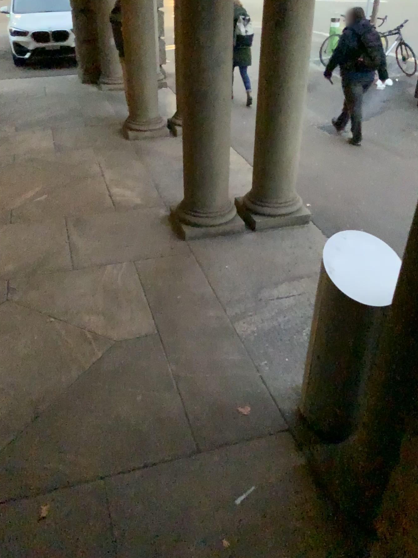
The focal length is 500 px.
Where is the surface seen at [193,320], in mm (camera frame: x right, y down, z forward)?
(-106, 289, 3462)

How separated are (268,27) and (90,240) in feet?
7.55

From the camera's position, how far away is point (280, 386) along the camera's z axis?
2959 millimetres

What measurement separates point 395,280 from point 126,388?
5.59ft

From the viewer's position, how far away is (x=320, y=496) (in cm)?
235

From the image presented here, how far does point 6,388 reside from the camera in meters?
2.90

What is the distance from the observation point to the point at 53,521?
223cm

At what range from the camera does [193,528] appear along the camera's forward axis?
2.22 meters

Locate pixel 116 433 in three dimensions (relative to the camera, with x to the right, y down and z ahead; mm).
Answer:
(-491, 817, 2651)

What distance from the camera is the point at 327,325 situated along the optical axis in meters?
2.35

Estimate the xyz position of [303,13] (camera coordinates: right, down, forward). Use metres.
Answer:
(0.73, -2.04, 3.77)

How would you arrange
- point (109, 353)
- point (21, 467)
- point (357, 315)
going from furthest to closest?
point (109, 353), point (21, 467), point (357, 315)

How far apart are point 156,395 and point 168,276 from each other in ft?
4.14

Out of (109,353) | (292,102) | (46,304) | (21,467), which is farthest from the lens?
(292,102)

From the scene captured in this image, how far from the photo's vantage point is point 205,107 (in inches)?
154

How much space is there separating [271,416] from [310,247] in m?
1.97

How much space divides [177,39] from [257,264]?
1.89 m

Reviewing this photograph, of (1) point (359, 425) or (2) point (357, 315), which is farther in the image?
(2) point (357, 315)

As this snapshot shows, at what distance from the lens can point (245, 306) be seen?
3608mm

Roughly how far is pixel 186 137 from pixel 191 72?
20.7 inches

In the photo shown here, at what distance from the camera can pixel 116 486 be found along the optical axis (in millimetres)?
2382

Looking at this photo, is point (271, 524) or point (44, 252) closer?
point (271, 524)

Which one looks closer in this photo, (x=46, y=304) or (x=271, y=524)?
(x=271, y=524)
